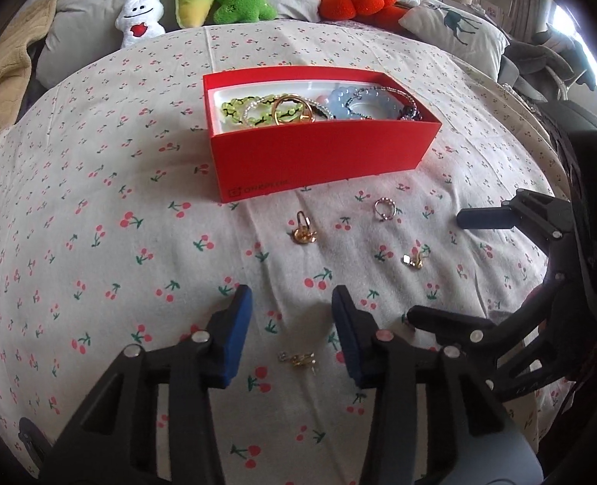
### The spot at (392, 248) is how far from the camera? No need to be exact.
Roughly 15 cm

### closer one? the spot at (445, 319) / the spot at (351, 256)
The spot at (445, 319)

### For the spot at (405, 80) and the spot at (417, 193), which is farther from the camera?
The spot at (405, 80)

